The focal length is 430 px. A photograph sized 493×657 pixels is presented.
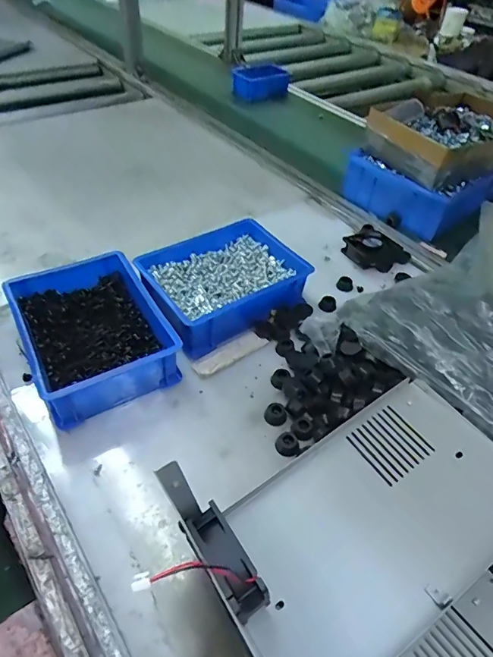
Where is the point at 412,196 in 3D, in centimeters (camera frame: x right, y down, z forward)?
(27.7, -21.9, 71.7)

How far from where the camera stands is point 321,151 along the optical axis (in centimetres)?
141.6

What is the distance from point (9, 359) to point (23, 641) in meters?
0.292

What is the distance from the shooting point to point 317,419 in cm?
45.9

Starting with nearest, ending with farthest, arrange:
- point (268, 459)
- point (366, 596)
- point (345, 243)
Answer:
1. point (366, 596)
2. point (268, 459)
3. point (345, 243)

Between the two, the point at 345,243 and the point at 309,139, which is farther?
the point at 309,139

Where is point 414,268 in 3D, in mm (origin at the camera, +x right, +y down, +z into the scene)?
(266, -94, 683)

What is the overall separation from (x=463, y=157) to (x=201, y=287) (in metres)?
0.462

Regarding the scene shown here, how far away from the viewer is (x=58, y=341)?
1.597 feet

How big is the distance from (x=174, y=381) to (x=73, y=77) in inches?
40.36

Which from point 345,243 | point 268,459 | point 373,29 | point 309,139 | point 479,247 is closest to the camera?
point 268,459

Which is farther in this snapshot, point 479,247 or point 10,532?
point 479,247

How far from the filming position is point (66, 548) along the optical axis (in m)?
0.369

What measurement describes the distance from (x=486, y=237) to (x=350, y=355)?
12.00 inches

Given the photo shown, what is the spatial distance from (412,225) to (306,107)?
702mm

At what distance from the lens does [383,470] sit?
1.302 feet

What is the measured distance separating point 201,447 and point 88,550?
13.4 cm

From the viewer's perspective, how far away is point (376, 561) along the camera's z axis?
36.0 centimetres

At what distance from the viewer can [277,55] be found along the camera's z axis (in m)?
1.519

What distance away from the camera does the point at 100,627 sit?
1.090 feet

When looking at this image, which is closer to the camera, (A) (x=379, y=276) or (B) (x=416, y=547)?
(B) (x=416, y=547)

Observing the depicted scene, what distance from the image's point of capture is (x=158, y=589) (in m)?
0.356

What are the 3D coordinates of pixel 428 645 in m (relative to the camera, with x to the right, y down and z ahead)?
(0.137, 0.239, 0.325)
